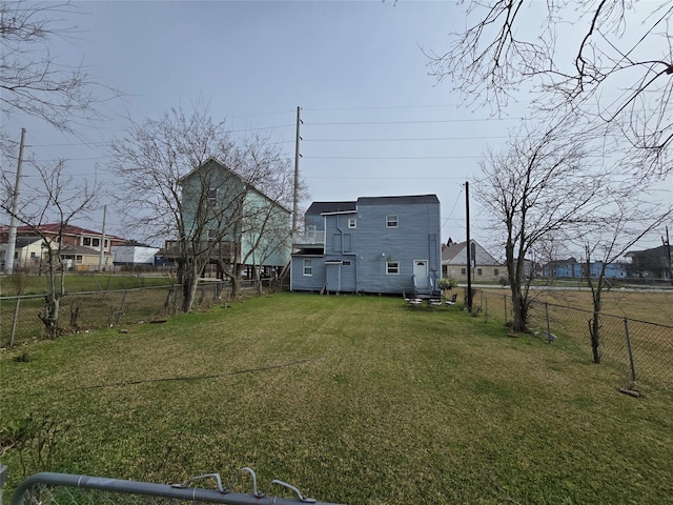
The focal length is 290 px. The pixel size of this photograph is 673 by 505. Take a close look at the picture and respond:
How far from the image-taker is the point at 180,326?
8.43 metres

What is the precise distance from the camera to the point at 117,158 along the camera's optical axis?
10.2 meters

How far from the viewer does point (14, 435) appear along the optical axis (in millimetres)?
2594

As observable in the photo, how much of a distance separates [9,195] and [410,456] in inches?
377

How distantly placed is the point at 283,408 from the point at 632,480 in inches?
136

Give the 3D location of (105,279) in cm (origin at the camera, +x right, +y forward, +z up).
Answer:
(-1901, 2391, -221)

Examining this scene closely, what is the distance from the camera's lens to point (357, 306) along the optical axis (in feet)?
45.2

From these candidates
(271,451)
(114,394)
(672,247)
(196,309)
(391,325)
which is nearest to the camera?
(271,451)

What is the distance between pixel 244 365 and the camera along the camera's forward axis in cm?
526

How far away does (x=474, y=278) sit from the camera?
1654 inches

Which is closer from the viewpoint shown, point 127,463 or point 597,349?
point 127,463

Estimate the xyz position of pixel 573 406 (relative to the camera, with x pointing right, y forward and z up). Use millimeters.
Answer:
(3156, 3863, -2050)

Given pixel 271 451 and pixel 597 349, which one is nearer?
pixel 271 451

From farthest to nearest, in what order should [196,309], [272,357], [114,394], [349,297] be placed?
1. [349,297]
2. [196,309]
3. [272,357]
4. [114,394]

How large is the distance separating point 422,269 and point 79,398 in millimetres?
17612

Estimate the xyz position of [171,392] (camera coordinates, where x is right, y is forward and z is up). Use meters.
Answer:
(-2.32, 4.09, -1.98)

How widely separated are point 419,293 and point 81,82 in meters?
16.9

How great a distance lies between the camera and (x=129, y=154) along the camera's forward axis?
1023 cm

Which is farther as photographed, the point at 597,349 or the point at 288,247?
the point at 288,247

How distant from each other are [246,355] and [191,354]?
1.12m

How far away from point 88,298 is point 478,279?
42.5m

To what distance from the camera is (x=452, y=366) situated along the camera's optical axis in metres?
5.38

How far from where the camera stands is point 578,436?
3.16 metres
